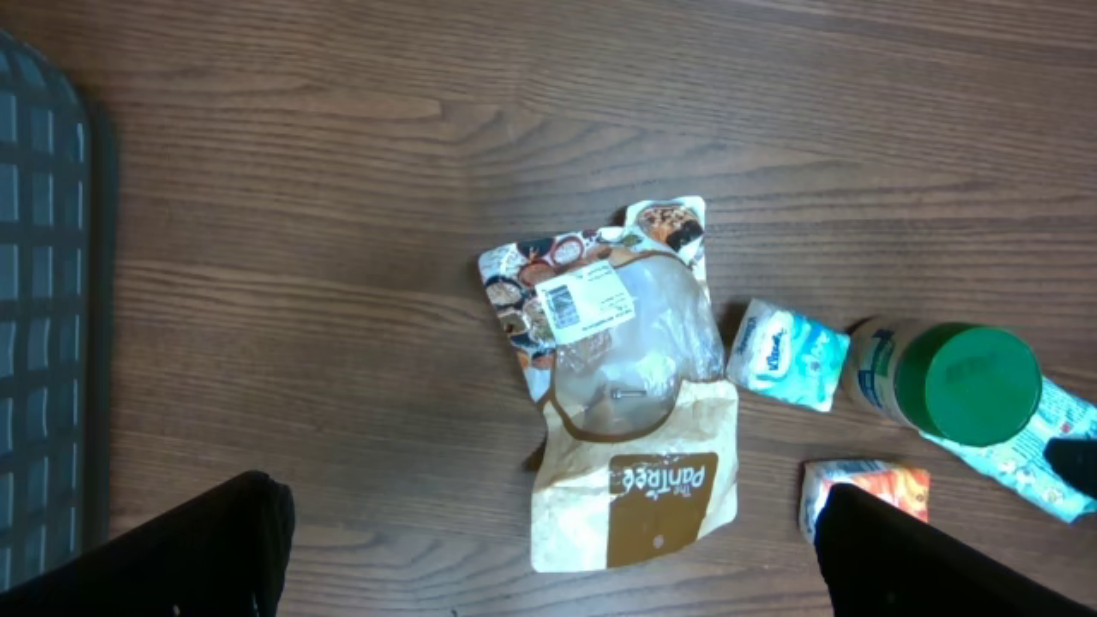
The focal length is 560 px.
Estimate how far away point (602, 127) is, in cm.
36.1
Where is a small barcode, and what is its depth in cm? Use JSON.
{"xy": [566, 316], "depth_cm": 31.5}
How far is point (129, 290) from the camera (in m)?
0.352
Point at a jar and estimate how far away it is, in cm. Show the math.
Position in the image: (947, 376)
Opposite edges: (929, 432), (958, 322)
Span in the image = √((958 - 929)² + (432 - 322)²) = 114 px
Physical span ≈ 6.2 cm
Depth = focal length × physical span / span in the image = 560 × 6.2 / 114 = 30.5 cm
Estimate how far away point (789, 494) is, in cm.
38.1
